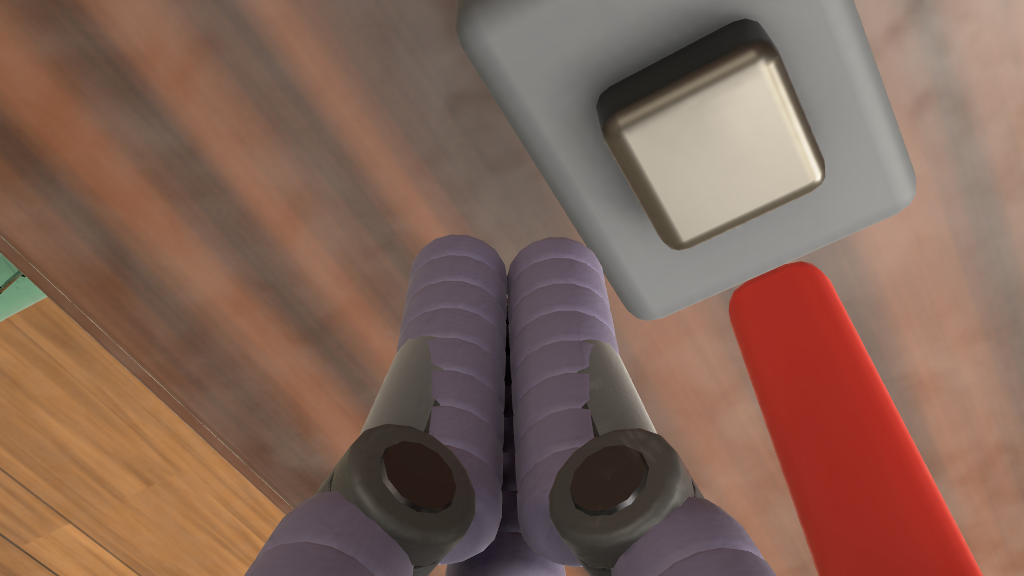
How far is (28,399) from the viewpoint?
1511 millimetres

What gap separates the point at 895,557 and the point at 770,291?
3.09 inches

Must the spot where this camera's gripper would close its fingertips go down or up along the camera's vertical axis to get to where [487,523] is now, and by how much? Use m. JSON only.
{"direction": "down", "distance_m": 0.017}

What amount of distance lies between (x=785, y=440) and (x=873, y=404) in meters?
0.019

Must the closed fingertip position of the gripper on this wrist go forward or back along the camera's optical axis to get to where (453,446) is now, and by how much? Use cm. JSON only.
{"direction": "back", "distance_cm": 3.2}

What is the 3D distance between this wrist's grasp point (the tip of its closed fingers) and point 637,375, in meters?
0.353

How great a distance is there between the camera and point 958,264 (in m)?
0.439

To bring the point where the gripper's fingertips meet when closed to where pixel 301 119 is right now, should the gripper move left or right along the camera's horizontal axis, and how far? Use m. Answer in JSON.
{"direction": "left", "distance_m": 0.087}

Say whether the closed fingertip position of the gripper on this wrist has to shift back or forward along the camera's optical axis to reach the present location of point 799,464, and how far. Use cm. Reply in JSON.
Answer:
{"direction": "forward", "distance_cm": 5.5}

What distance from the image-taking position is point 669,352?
0.467 m

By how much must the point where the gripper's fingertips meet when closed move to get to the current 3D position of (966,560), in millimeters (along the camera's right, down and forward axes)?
(77, 39, 27)

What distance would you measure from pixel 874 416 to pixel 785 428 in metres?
0.018

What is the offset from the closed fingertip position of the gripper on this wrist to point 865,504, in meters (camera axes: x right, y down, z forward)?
(0.065, 0.033, 0.040)

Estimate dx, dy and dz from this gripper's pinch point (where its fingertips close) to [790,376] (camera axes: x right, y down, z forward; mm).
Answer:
(61, 12, 72)

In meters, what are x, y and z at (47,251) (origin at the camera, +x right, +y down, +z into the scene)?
(-0.210, -0.016, 0.423)

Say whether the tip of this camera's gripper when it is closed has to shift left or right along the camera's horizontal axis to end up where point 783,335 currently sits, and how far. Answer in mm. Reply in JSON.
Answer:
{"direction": "right", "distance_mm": 62}

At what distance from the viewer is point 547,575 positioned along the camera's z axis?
0.337 feet

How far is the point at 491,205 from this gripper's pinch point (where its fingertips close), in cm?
28.8

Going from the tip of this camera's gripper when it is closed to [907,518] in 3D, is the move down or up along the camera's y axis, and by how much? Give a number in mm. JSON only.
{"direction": "down", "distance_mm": 34}

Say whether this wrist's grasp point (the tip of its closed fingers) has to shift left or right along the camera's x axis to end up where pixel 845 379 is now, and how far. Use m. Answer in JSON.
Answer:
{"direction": "right", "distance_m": 0.070}
